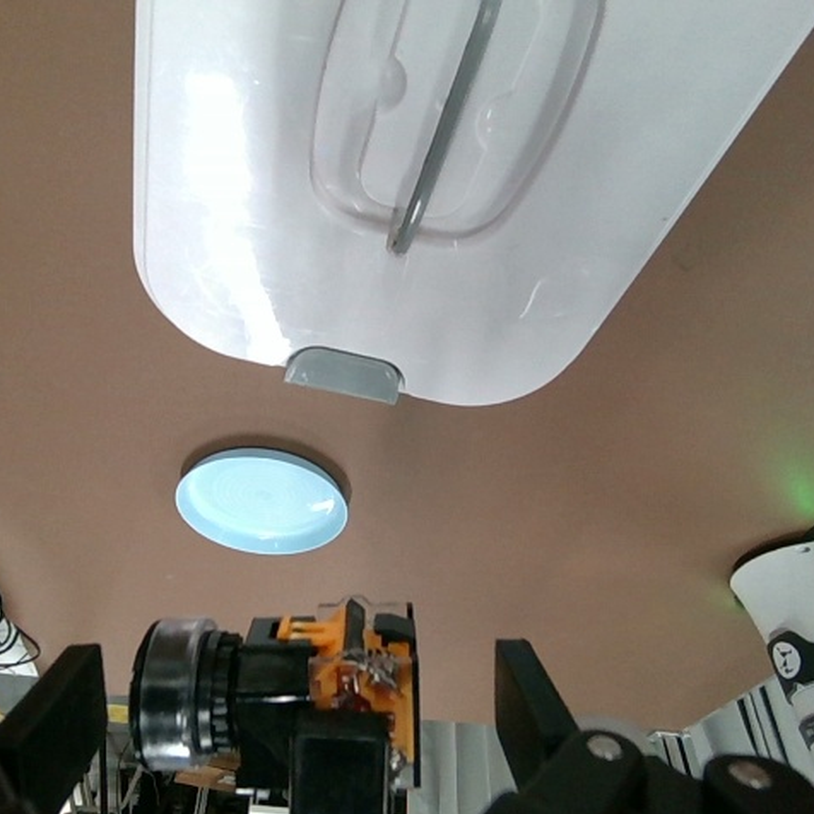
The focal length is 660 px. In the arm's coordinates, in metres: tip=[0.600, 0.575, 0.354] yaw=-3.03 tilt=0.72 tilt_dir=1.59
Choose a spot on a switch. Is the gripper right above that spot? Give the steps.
Switch: at (281, 684)
Spot straight below the gripper: (349, 218)
Gap right in the picture ≈ -0.009 m
Gap up in the picture ≈ -0.043 m
Picture right, in the arm's axes = (cos(yaw), sin(yaw)) = (cos(-3.03), sin(-3.03)) = (-0.994, -0.111)
Picture up, in the arm's axes = (-sin(yaw), cos(yaw)) = (0.111, -0.994)
Move = gap right × picture right + gap up × picture up = -0.009 × (-0.994, -0.111) + (-0.043) × (0.111, -0.994) = (0.004, 0.044) m
Target = tip + move = (0.600, 0.575) + (0.004, 0.044) = (0.604, 0.619) m
Length of the move = √(0.004² + 0.044²) = 0.044 m
Lined up (within 0.02 m)? 0.044 ≥ 0.02, so no
